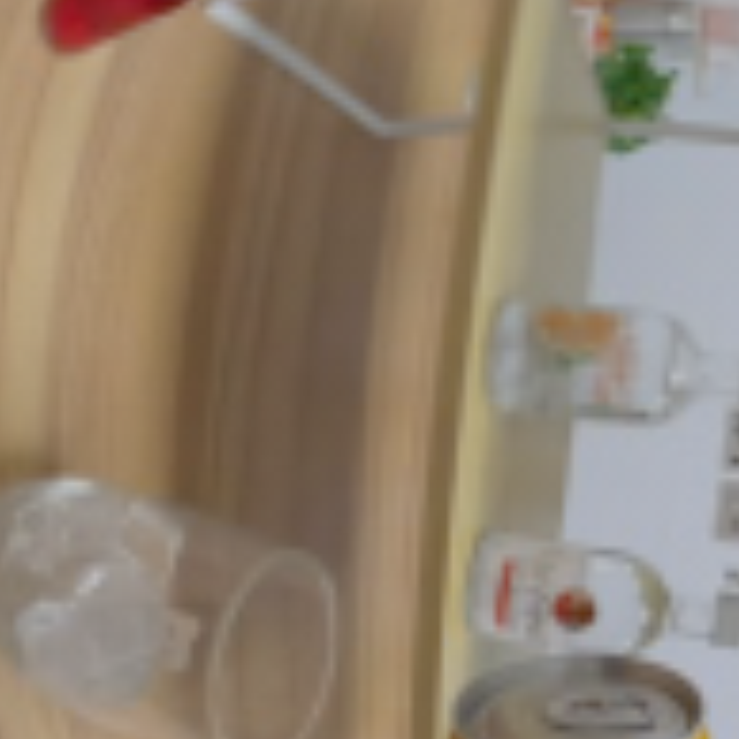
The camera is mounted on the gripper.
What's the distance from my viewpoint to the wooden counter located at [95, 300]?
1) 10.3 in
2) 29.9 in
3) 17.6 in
1
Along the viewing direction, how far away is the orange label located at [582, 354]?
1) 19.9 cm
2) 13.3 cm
1
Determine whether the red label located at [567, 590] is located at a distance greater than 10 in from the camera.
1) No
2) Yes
1
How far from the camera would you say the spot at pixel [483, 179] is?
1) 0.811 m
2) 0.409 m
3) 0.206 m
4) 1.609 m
3
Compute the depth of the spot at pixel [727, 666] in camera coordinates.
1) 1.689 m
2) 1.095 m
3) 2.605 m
1
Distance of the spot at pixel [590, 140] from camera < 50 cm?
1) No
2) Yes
2
